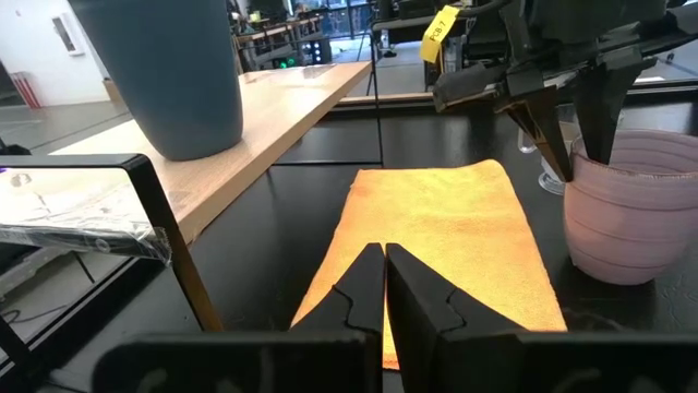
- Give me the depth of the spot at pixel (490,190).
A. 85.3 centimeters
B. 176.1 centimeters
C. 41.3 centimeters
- C. 41.3 centimeters
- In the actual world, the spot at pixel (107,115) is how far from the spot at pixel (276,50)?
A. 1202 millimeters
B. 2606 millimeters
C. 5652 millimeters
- B. 2606 millimeters
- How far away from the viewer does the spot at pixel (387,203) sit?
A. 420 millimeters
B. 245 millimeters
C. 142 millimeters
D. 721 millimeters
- A. 420 millimeters
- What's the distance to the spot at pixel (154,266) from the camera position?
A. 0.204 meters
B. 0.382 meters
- B. 0.382 meters
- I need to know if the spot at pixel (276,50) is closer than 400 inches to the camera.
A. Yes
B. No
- A. Yes
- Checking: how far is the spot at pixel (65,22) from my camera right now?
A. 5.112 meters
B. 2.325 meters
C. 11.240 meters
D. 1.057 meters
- A. 5.112 meters
